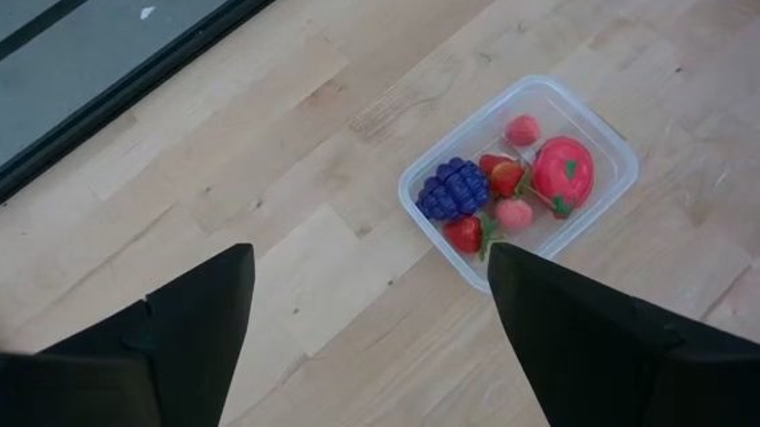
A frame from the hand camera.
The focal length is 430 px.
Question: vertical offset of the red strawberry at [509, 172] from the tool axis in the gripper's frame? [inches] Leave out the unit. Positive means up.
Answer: -2.0

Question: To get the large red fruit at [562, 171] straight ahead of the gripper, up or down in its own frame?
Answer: down

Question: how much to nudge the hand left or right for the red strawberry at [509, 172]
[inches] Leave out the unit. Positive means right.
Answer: +5.2

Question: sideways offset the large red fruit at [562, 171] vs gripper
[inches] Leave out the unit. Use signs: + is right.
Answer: +6.7

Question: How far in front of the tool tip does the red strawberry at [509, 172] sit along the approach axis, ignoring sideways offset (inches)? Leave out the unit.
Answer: 9.5

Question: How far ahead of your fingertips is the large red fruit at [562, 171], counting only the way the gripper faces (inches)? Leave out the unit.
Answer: 9.2

